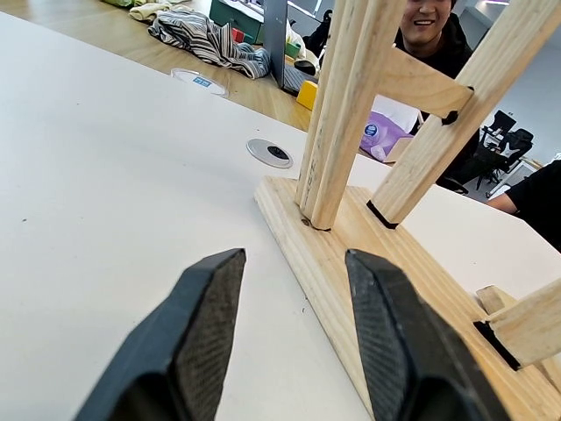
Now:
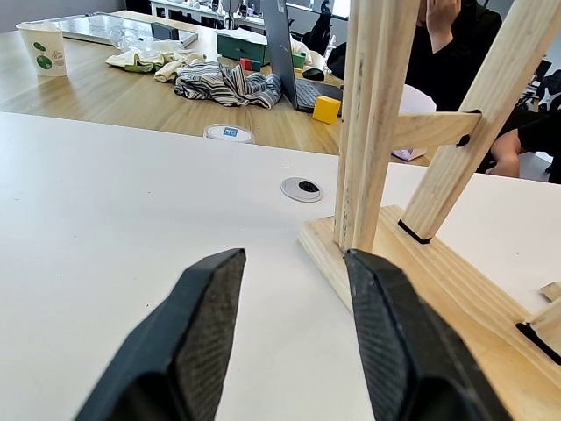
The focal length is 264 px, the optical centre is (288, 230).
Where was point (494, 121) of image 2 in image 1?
[486, 100]
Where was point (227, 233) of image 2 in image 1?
[168, 170]
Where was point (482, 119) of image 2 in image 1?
[474, 97]
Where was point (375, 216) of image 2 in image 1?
[347, 171]
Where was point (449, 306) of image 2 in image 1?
hidden
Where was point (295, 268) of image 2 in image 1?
[244, 225]
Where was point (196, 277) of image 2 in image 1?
on the gripper
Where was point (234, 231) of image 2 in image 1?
[178, 170]
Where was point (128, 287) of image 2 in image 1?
[7, 195]
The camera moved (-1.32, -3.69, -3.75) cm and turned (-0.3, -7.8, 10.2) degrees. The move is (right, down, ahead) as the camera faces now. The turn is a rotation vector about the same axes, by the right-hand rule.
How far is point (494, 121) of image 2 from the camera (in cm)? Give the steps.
In image 1: (486, 100)
Lens distortion: small
With the camera's turn undone = (486, 100) rotated by (0.3, 7.8, -10.2) degrees = (518, 42)
Shift in y = 42 − 121 = -79 px
Pixels from centre = 42 − 230 = -188 px
Depth = (focal length × move down − pixels from centre × move ahead) ÷ shift = (264 × (-3.69) − (-188) × (-3.75)) ÷ (-79) = (-974.16 − 705) ÷ (-79) = -1679.16 ÷ (-79) = 21.3 cm
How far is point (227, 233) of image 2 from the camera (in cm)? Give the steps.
In image 1: (168, 170)
Lens distortion: small
With the camera's turn undone = (168, 170) rotated by (0.3, 7.8, -10.2) degrees = (201, 190)
Shift in y = 190 − 233 = -43 px
Pixels from centre = 190 − 230 = -40 px
Depth = (focal length × move down − pixels from centre × move ahead) ÷ shift = (264 × (-3.69) − (-40) × (-3.75)) ÷ (-43) = (-974.16 − 150) ÷ (-43) = -1124.16 ÷ (-43) = 26.1 cm
